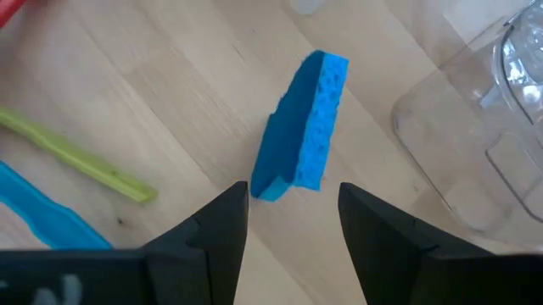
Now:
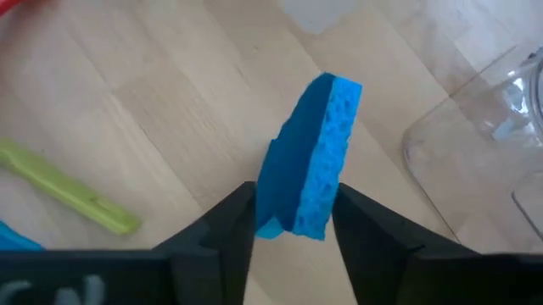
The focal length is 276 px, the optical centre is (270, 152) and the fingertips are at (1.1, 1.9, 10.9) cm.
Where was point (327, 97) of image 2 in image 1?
[319, 71]
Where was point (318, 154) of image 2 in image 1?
[312, 120]
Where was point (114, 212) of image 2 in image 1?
[133, 183]
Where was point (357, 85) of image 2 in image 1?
[345, 60]
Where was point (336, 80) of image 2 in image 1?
[326, 57]
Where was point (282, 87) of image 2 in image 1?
[279, 65]
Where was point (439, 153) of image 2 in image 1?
[428, 122]
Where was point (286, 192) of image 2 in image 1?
[286, 154]
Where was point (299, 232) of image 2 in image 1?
[298, 184]
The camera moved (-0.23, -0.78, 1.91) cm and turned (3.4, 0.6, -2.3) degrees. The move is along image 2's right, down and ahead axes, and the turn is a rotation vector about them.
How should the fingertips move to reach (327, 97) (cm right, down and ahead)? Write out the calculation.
Same point in image 1: (319, 71)
Lens distortion: small
Without the rotation = (319, 71) rotated by (-3.4, -0.6, 2.3) degrees = (318, 91)
Parallax in x = 318 - 327 = -9 px, too small to triangulate
Estimated depth: about 10.5 cm
Right of the camera = (x - centre x) * depth / focal length = (327 - 270) * 10.5 / 276 = 2.2 cm
Down from the camera = (y - centre y) * depth / focal length = (97 - 152) * 10.5 / 276 = -2.1 cm
From the fingertips = (right, down, depth) - fingertips = (2.2, -2.1, 10.5) - (1.1, 1.9, 10.9) = (1.1, -4.0, -0.4) cm
Between the fingers? no
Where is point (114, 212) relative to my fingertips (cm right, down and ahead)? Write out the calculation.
Same point in image 1: (133, 183)
Lens distortion: small
Without the rotation = (133, 183) rotated by (-3.4, -0.6, 2.3) degrees = (127, 194)
Parallax in y = 194 - 212 = -18 px
Pixels from centre = 194 - 152 = 42 px
Depth = (focal length * move down - pixels from centre * move ahead) / parallax = (276 * (-0.78) - 42 * 1.91) / (-18) = (-215.28 - 80.22) / (-18) = -295.5 / (-18) = 16.4 cm
Right of the camera = (x - centre x) * depth / focal length = (114 - 270) * 16.4 / 276 = -9.3 cm
Down from the camera = (y - centre y) * depth / focal length = (212 - 152) * 16.4 / 276 = 3.6 cm
From the fingertips = (right, down, depth) - fingertips = (-9.3, 3.6, 16.4) - (1.1, 1.9, 10.9) = (-10.4, 1.7, 5.5) cm
Between the fingers? no
